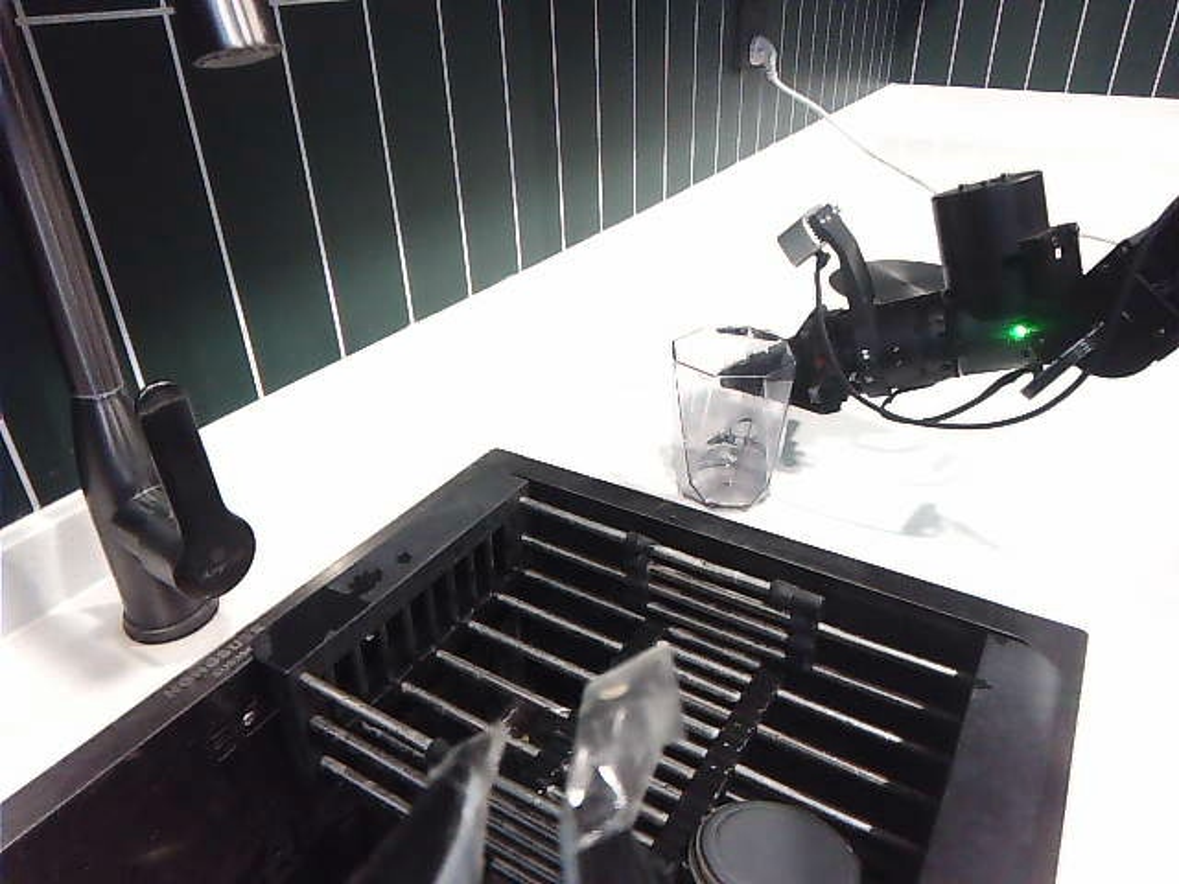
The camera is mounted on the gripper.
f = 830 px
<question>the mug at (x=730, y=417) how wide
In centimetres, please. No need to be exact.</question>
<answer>7 centimetres</answer>
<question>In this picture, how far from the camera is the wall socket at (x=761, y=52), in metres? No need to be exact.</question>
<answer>1.12 metres</answer>
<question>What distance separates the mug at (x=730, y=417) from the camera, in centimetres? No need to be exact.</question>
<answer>53 centimetres</answer>
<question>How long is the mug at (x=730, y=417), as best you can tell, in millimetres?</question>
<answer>119 millimetres</answer>
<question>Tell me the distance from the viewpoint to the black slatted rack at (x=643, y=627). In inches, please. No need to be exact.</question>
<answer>22 inches</answer>
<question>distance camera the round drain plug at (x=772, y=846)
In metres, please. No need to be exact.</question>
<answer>0.40 metres</answer>
